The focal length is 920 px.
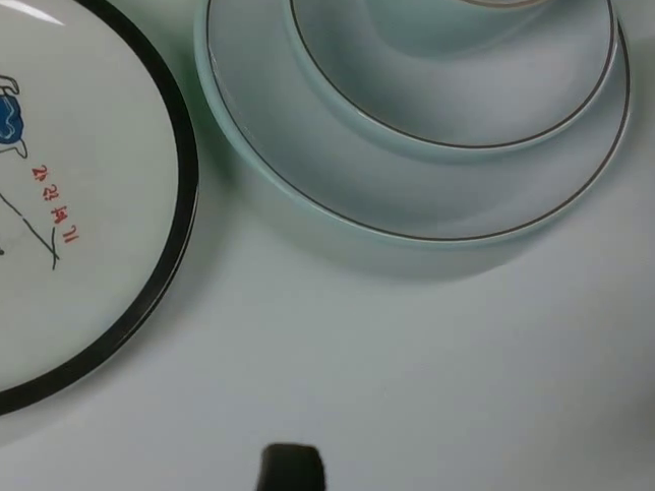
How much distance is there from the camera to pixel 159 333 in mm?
334

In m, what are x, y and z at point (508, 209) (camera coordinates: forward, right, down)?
(0.370, 0.070, -0.014)

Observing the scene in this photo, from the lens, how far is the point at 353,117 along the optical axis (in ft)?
1.09

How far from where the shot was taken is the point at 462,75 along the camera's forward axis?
1.286 ft

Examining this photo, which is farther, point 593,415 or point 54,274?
point 593,415

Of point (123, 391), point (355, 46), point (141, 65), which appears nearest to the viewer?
point (123, 391)

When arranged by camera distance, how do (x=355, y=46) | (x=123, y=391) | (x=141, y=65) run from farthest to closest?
(x=355, y=46), (x=141, y=65), (x=123, y=391)

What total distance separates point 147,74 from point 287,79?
0.190 ft

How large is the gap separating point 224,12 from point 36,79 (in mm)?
81

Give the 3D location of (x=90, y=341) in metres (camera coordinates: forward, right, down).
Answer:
(0.312, -0.082, 0.033)

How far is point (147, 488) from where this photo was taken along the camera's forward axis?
312 mm

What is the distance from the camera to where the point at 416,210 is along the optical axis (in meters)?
0.36

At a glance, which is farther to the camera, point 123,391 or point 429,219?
point 429,219

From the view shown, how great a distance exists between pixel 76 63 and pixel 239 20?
0.07 meters

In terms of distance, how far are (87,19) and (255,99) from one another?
0.236ft

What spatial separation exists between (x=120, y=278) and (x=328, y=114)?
0.351ft

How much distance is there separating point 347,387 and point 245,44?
0.14m

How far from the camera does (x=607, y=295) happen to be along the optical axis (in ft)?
1.25

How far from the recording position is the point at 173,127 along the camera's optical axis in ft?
1.12

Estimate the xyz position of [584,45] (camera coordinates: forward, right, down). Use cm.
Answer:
(37.3, 9.8, -7.7)

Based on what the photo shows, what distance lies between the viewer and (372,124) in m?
0.33

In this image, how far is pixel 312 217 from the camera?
1.204ft
